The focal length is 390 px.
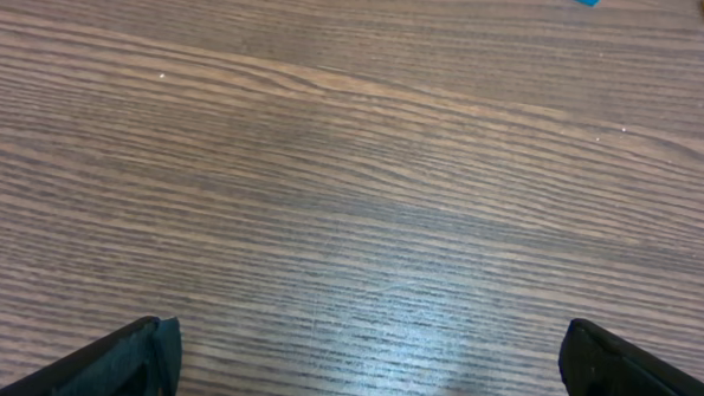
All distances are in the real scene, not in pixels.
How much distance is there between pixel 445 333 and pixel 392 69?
0.134 metres

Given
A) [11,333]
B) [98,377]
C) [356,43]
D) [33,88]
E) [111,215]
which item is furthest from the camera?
[356,43]

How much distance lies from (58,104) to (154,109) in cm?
3.9

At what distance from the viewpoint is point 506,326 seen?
139mm

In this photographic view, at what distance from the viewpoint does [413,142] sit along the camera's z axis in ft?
0.586

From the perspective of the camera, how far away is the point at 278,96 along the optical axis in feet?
0.599

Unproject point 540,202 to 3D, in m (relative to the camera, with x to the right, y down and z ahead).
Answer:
(0.084, 0.002, 0.169)

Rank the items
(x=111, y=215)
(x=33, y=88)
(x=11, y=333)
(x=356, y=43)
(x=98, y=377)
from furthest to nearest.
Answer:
(x=356, y=43)
(x=33, y=88)
(x=111, y=215)
(x=11, y=333)
(x=98, y=377)

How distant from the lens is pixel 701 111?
0.709ft

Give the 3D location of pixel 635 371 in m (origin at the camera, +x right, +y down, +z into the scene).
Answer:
(0.051, 0.031, 0.067)

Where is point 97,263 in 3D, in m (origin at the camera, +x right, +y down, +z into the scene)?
(-0.089, 0.023, 0.134)

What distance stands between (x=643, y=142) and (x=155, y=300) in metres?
0.238

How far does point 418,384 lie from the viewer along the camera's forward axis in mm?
126

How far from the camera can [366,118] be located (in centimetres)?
18.2

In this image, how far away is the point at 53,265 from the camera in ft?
0.432

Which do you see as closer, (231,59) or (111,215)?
(111,215)

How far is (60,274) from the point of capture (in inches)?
5.14

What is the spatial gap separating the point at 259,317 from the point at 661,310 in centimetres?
15.7

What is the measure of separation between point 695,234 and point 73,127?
0.276m

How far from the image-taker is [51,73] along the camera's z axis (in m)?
0.173

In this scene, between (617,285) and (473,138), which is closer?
(617,285)

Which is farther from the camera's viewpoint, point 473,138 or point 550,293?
point 473,138

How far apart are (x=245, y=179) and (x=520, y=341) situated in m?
0.122
